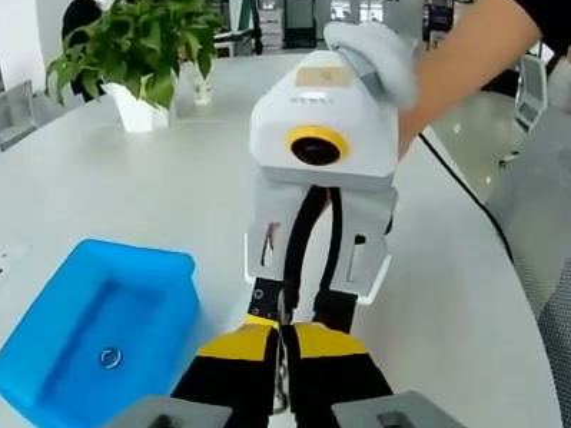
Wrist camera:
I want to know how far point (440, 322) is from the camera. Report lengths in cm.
21.4
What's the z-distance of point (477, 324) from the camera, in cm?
20.6
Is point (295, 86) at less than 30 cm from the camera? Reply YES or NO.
YES
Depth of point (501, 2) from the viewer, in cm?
16.2
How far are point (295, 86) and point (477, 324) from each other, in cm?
23.3
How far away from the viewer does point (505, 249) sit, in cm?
26.9
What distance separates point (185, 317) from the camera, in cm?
21.3
